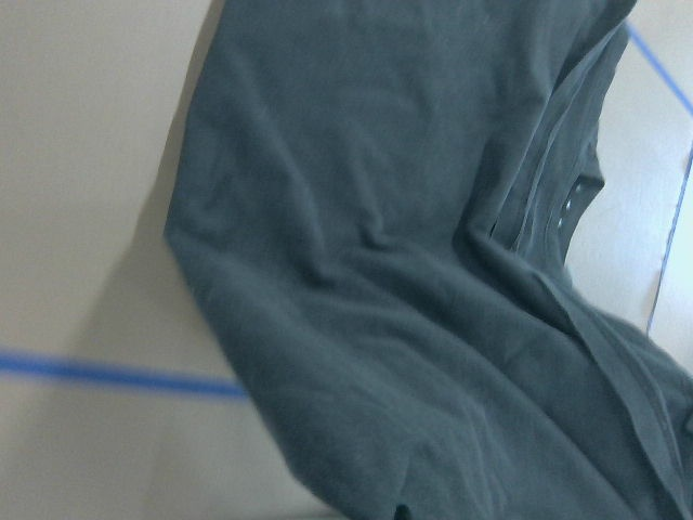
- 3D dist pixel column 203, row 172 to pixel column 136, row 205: 0.037 metres
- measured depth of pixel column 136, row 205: 0.246 metres
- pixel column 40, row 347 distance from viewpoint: 0.230 metres
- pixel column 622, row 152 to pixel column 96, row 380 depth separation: 0.261 metres
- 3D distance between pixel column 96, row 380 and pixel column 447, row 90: 0.274 metres
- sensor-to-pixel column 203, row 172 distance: 0.262 metres
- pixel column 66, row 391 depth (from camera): 0.239 metres
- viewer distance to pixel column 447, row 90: 0.340 metres
